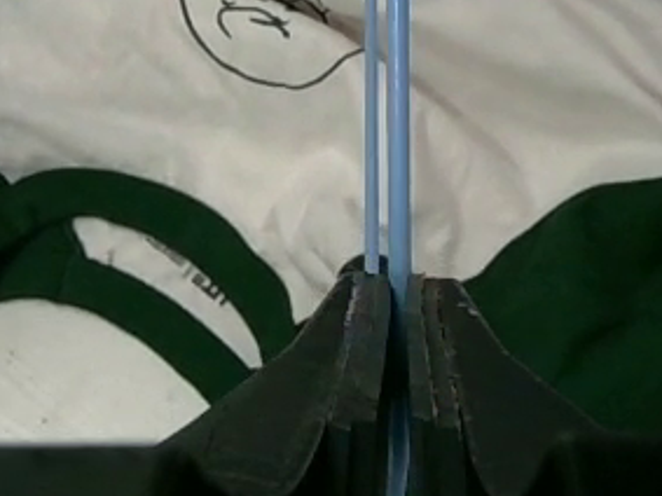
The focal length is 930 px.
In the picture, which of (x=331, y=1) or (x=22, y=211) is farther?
(x=22, y=211)

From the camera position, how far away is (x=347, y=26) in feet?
1.260

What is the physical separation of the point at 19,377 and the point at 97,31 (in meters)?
0.162

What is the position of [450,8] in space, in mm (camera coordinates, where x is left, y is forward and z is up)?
(-49, 369, 98)

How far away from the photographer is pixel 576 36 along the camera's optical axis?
0.364m

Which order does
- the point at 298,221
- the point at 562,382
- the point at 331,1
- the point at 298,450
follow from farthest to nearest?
the point at 298,221 → the point at 331,1 → the point at 562,382 → the point at 298,450

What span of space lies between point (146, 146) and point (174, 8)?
2.56 inches

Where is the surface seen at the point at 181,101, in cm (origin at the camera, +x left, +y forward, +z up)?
(6.7, 42.1, 6.7)

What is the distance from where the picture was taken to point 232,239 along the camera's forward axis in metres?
0.420

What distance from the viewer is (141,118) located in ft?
1.401

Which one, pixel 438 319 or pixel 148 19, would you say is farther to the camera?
pixel 148 19

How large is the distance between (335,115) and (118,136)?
0.341 ft

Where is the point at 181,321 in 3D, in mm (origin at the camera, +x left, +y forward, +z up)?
(66, 424, -32)

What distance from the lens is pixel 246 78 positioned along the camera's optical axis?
0.403m

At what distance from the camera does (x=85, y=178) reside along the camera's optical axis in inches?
17.06

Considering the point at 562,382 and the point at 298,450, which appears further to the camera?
the point at 562,382

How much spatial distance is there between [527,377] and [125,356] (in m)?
0.354

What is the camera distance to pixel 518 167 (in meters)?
0.388

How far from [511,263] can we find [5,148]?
0.232m

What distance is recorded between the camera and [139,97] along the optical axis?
1.387 feet

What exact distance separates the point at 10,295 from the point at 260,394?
377 mm

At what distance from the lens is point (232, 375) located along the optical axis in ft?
1.360

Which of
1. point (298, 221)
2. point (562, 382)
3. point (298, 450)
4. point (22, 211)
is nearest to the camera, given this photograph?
point (298, 450)
